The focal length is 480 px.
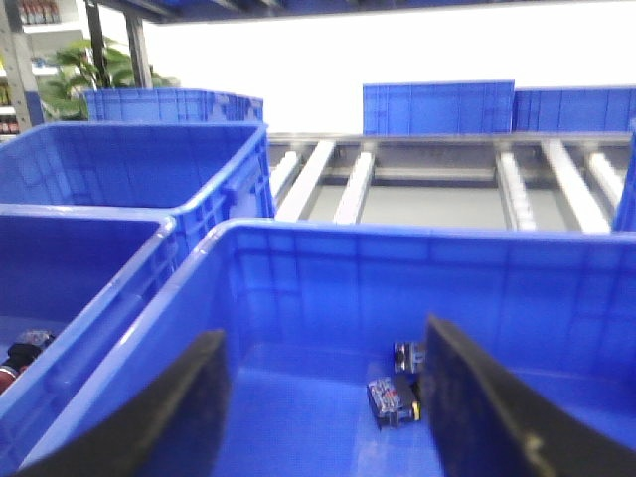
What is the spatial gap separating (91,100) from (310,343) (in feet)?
4.516

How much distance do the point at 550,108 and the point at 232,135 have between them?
3.356 feet

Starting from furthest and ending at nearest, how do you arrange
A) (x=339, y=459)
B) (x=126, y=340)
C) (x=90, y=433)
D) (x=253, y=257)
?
1. (x=253, y=257)
2. (x=339, y=459)
3. (x=126, y=340)
4. (x=90, y=433)

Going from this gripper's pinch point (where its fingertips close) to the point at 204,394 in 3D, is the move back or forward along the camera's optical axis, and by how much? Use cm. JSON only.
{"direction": "back", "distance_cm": 2.2}

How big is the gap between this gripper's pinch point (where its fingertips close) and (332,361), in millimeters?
417

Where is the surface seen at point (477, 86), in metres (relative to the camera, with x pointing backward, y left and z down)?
(-1.214, -0.386, -0.350)

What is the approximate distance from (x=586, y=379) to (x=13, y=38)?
5.125ft

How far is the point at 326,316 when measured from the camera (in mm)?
513

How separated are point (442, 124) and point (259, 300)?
896 millimetres

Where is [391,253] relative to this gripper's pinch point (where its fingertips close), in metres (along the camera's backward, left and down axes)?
(-0.340, -0.064, -0.008)

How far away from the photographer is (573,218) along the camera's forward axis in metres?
0.732

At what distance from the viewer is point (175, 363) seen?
0.096 m

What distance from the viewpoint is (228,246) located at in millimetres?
480

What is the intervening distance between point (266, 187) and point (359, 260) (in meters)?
0.341

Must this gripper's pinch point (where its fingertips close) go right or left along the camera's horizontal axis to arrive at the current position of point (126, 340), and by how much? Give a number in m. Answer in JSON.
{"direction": "left", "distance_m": 0.139}

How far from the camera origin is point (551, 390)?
464 millimetres

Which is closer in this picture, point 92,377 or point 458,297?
point 92,377

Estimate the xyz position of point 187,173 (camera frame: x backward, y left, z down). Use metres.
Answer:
(-0.836, 0.231, -0.094)

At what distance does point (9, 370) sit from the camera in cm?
49.2

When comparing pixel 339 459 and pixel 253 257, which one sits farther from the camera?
pixel 253 257

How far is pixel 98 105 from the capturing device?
5.176 ft

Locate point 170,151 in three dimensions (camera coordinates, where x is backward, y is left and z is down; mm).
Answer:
(-823, 255, -129)

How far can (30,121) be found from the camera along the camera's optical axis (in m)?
1.415

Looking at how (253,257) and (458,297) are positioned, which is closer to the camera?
(458,297)

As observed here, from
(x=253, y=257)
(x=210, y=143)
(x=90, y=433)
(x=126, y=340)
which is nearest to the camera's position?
(x=90, y=433)

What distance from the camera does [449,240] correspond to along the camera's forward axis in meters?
0.436

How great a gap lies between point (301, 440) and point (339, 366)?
92mm
